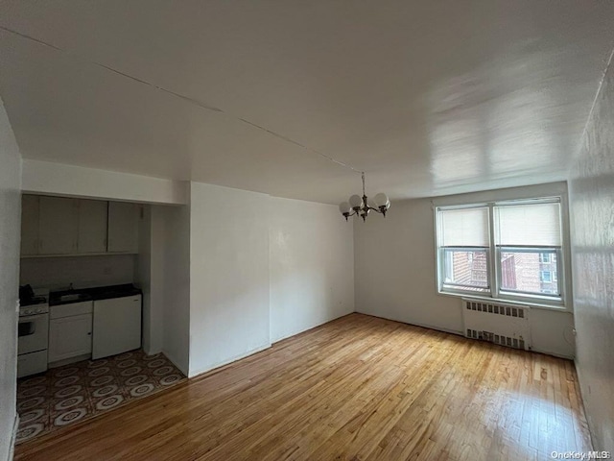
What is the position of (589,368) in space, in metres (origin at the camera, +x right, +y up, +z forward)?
(2.44, -1.19, 2.19)

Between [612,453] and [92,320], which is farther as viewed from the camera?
[92,320]

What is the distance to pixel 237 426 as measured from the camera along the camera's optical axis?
239cm

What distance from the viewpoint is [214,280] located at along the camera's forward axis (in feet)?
11.6

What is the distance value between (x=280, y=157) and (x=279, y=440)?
255cm

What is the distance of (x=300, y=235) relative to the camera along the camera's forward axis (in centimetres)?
504

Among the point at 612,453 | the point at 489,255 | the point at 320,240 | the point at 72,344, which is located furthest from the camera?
the point at 320,240

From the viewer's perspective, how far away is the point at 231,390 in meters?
2.98

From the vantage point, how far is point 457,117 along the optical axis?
1.68 metres

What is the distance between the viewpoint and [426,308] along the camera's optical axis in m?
4.95

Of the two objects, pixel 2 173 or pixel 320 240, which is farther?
pixel 320 240

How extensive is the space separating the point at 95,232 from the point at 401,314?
582 centimetres

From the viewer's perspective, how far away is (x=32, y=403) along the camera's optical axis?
2.72 meters

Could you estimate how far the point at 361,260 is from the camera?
6.03 m

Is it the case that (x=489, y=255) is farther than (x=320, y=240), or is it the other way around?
(x=320, y=240)

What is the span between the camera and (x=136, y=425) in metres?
2.41

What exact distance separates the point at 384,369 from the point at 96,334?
4.21m

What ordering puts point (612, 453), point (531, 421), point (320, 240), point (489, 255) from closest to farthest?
point (612, 453) < point (531, 421) < point (489, 255) < point (320, 240)

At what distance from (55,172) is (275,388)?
328 centimetres

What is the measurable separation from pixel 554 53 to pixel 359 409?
3.06 meters

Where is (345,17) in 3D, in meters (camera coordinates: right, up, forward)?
(0.14, 0.77, 0.92)

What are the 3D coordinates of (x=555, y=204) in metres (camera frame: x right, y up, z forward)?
(3.64, 0.39, 3.71)

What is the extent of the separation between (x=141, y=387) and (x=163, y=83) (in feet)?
11.2
